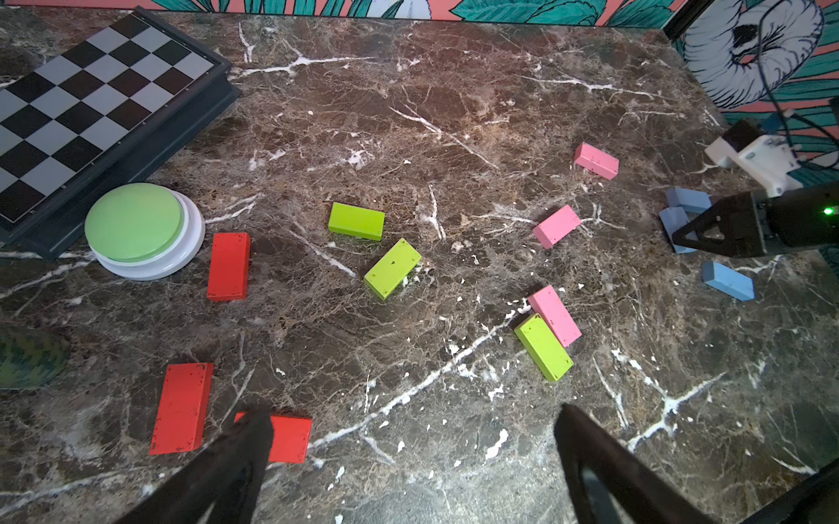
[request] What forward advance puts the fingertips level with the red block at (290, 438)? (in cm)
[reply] 9.0 cm from the fingertips.
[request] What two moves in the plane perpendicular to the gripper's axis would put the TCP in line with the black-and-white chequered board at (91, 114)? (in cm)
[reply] Go 30.7 cm to the left and 7.4 cm up.
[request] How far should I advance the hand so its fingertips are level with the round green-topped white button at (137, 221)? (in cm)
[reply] The round green-topped white button at (137, 221): 18.1 cm.
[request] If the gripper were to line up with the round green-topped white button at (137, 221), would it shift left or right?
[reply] From what I can see, left.
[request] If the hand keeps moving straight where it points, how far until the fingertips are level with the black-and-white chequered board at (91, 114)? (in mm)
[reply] Close to 244 mm.
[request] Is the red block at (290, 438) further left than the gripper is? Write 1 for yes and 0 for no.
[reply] 1
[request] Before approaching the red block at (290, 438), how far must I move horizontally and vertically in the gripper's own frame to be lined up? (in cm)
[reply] Aligning the claw with the red block at (290, 438) in the end effector's frame takes 10.0 cm to the left and 14.9 cm down.
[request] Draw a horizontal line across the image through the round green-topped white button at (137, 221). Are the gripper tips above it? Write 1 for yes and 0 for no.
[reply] 0.
